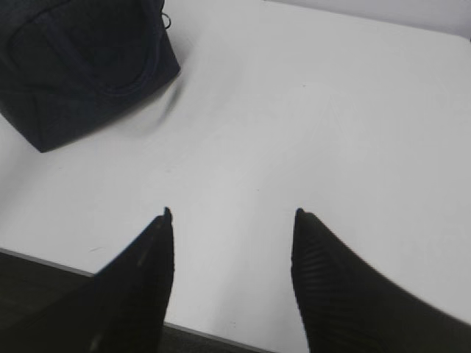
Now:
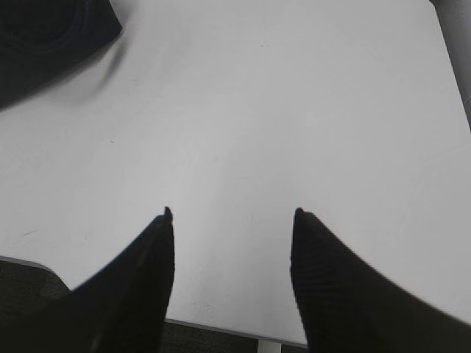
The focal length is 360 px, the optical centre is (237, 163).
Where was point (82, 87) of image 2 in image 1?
[144, 121]
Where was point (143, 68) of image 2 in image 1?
[198, 104]
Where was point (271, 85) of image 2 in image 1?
[313, 123]
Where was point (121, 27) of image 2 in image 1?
[180, 68]
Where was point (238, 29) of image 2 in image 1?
[284, 70]
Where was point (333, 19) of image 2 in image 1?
[375, 61]
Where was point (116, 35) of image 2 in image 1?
[175, 75]
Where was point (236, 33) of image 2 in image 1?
[282, 73]
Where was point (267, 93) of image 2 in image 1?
[309, 130]
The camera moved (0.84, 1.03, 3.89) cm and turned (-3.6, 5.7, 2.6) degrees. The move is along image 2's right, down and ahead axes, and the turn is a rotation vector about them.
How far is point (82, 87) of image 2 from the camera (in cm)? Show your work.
Match in image 1: (144, 121)
Lens distortion: small
Corrected for the turn = (144, 121) rotated by (3.6, -5.7, -2.6) degrees = (101, 101)
Shift in x = 101 - 82 = 19 px
Pixels from centre = 101 - 237 = -136 px
Depth = (focal length * move right - pixels from centre * move ahead) / shift = (360 * 0.84 - (-136) * 3.89) / 19 = (302.4 - (-529.04)) / 19 = 831.44 / 19 = 43.8 cm
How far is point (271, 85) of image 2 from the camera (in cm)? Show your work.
Match in image 1: (313, 123)
Lens distortion: small
Corrected for the turn = (313, 123) rotated by (3.6, -5.7, -2.6) degrees = (274, 98)
Shift in y = 98 - 85 = 13 px
Pixels from centre = 98 - 163 = -65 px
Depth = (focal length * move down - pixels from centre * move ahead) / shift = (360 * 1.03 - (-65) * 3.89) / 13 = (370.8 - (-252.85)) / 13 = 623.65 / 13 = 48.0 cm
